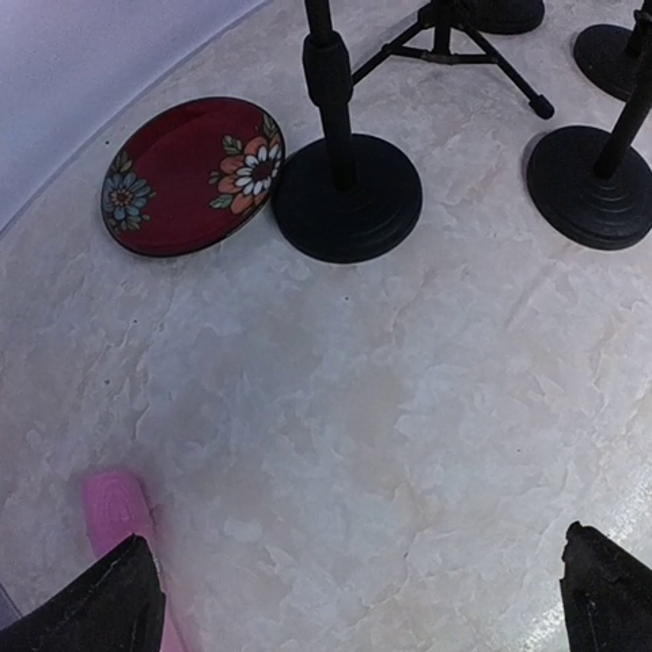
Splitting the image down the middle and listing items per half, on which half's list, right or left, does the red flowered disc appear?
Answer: left
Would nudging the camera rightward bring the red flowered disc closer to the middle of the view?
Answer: no
